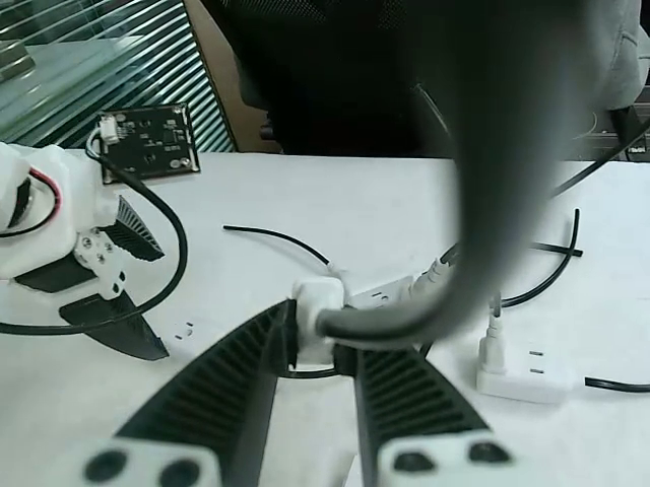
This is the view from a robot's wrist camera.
Depth estimate for pixel (x=1, y=112), please.
(1) 70 cm
(2) 144 cm
1
Can you measure pixel (x=187, y=227) to pixel (x=620, y=228)?
(1) 36 cm
(2) 17 cm
1
Where along the depth axis is pixel (x=371, y=126), counting from the camera?
(1) 60 cm
(2) 194 cm
(3) 108 cm
(4) 33 cm
1
Give me the depth of pixel (x=115, y=291).
(1) 48 cm
(2) 24 cm
(3) 12 cm
(4) 95 cm
2
Please report the distance between the lens and pixel (x=620, y=228).
(1) 100 cm
(2) 20 cm
(3) 35 cm
(4) 59 cm
3
Compute the depth of pixel (x=602, y=225) in camera coordinates.
(1) 92 cm
(2) 57 cm
(3) 35 cm
3
What's the range from the camera to pixel (x=335, y=117)?
(1) 113 cm
(2) 395 cm
(3) 212 cm
(4) 61 cm
4
